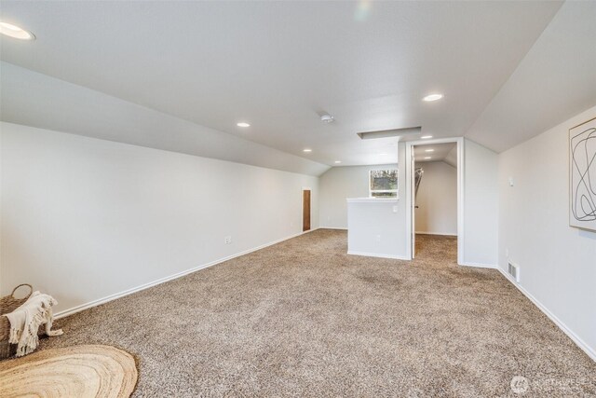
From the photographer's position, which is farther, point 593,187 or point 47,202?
point 47,202

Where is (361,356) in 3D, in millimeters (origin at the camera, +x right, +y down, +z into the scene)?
(511, 1261, 1939)

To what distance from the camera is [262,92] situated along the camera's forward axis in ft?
7.70

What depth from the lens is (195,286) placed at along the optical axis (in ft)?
11.4

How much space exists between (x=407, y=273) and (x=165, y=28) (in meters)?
4.25

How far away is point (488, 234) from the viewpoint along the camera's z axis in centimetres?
424

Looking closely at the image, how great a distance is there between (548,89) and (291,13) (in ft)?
6.89

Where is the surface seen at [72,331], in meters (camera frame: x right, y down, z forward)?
(-2.20, 1.29, 2.36)

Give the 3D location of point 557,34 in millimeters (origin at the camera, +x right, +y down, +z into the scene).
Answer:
(1479, -940, 1381)

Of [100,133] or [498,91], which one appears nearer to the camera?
[498,91]

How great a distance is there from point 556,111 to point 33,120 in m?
4.88

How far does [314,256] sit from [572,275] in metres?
3.69

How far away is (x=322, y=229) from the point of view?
875 centimetres

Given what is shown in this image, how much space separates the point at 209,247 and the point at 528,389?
4341mm

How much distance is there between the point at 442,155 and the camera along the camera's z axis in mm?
6371

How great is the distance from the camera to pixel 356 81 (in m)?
2.11

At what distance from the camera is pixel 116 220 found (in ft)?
10.3

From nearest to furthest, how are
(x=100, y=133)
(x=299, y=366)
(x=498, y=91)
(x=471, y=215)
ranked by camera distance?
1. (x=299, y=366)
2. (x=498, y=91)
3. (x=100, y=133)
4. (x=471, y=215)

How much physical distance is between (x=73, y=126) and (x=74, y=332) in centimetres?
211

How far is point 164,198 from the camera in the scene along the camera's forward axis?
3752mm

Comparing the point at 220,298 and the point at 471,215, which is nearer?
the point at 220,298

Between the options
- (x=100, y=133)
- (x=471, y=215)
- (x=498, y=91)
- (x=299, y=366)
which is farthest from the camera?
(x=471, y=215)

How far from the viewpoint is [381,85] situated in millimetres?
2189
